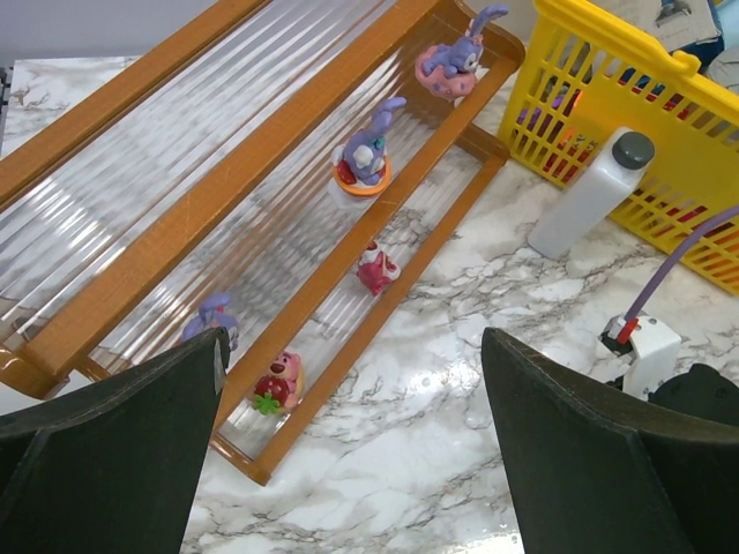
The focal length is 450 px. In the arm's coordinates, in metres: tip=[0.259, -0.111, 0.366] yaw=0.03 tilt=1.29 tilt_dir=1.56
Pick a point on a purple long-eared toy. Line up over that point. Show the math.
Purple long-eared toy: pixel (211, 317)
Going straight down, the gripper lands at: (328, 434)
Offset right in the picture ≈ -0.081 m
Offset up in the picture ≈ 0.052 m
Picture right, in the arm's axes = (cos(yaw), sin(yaw)) = (cos(0.03), sin(0.03)) = (1.000, 0.030)
Picture up, in the arm's axes = (-sin(yaw), cos(yaw)) = (-0.030, 1.000)
Move = offset right * picture right + offset up * picture up = -0.081 * (1.000, 0.030) + 0.052 * (-0.030, 1.000) = (-0.083, 0.050) m
New position = tip + move = (0.259, -0.111) + (-0.083, 0.050) = (0.176, -0.061) m
Length of the move = sqrt((-0.083)^2 + 0.050^2) = 0.097 m
Lined up to begin with (within 0.02 m)? 0.097 >= 0.02, so no
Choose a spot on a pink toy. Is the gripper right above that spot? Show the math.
Pink toy: pixel (378, 271)
Going straight down, the gripper lands at: (328, 434)
Offset right in the picture ≈ 0.045 m
Offset up in the picture ≈ 0.158 m
Picture right, in the arm's axes = (cos(yaw), sin(yaw)) = (cos(0.03), sin(0.03)) = (1.000, 0.030)
Picture up, in the arm's axes = (-sin(yaw), cos(yaw)) = (-0.030, 1.000)
Move = offset right * picture right + offset up * picture up = 0.045 * (1.000, 0.030) + 0.158 * (-0.030, 1.000) = (0.040, 0.159) m
New position = tip + move = (0.259, -0.111) + (0.040, 0.159) = (0.299, 0.048) m
Length of the move = sqrt(0.040^2 + 0.159^2) = 0.164 m
Lined up (within 0.02 m)? 0.164 >= 0.02, so no
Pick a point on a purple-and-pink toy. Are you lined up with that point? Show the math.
Purple-and-pink toy: pixel (445, 68)
Going straight down, the gripper lands at: (328, 434)
Offset right in the picture ≈ 0.092 m
Offset up in the picture ≈ 0.306 m
Picture right, in the arm's axes = (cos(yaw), sin(yaw)) = (cos(0.03), sin(0.03)) = (1.000, 0.030)
Picture up, in the arm's axes = (-sin(yaw), cos(yaw)) = (-0.030, 1.000)
Move = offset right * picture right + offset up * picture up = 0.092 * (1.000, 0.030) + 0.306 * (-0.030, 1.000) = (0.083, 0.309) m
New position = tip + move = (0.259, -0.111) + (0.083, 0.309) = (0.342, 0.198) m
Length of the move = sqrt(0.083^2 + 0.309^2) = 0.320 m
Lined up (within 0.02 m)? 0.320 >= 0.02, so no
